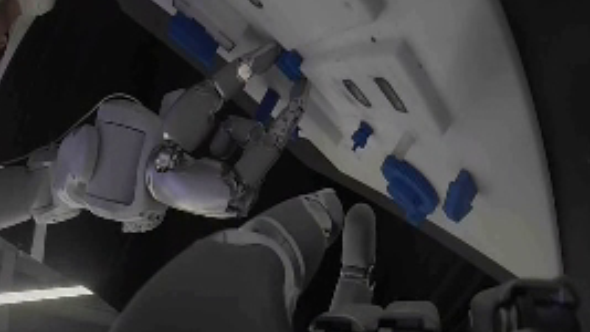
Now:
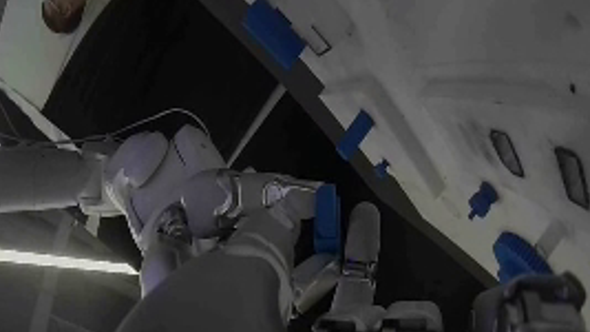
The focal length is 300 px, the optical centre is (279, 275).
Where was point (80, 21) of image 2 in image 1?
[5, 48]
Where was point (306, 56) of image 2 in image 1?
[221, 52]
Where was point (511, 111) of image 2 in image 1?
[346, 64]
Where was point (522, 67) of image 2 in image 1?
[347, 35]
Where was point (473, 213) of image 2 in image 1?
[356, 146]
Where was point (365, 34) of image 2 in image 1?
[258, 31]
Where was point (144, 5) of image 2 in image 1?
[67, 22]
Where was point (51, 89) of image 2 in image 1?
out of view
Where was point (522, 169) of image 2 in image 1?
[368, 101]
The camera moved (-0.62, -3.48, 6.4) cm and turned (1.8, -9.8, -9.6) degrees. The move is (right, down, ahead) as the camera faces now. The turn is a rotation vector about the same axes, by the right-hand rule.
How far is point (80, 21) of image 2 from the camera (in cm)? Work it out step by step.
Same point in image 1: (5, 48)
Lens distortion: too large to triangulate
Depth ≈ 108.7 cm
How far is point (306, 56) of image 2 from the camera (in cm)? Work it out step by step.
Same point in image 1: (221, 52)
Lens distortion: too large to triangulate
Depth ≈ 29.9 cm
